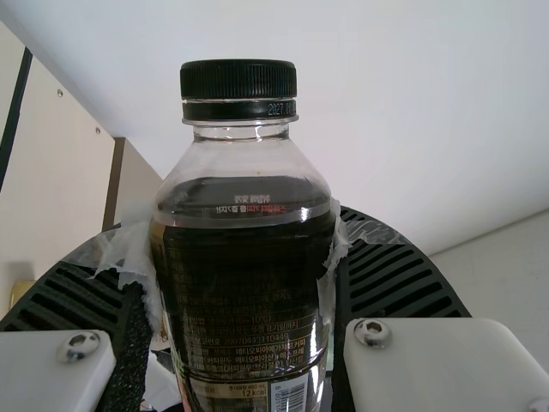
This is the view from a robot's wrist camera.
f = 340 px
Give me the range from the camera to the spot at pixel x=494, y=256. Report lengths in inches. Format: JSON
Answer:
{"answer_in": 48.7}
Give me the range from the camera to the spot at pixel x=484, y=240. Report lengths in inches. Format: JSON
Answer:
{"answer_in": 49.8}
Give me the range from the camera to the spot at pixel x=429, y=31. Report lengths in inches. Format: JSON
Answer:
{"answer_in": 20.3}
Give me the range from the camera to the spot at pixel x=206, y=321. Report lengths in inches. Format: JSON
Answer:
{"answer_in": 3.8}
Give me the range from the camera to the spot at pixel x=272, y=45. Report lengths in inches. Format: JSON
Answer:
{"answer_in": 21.3}
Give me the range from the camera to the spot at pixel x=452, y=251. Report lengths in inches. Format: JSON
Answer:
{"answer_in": 53.4}
